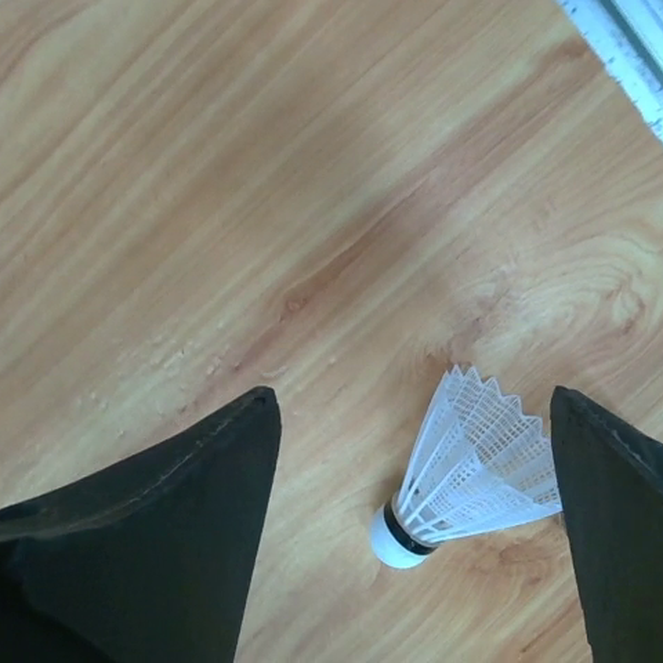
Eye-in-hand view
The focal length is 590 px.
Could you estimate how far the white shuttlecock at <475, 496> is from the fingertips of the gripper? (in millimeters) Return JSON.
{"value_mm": 86}
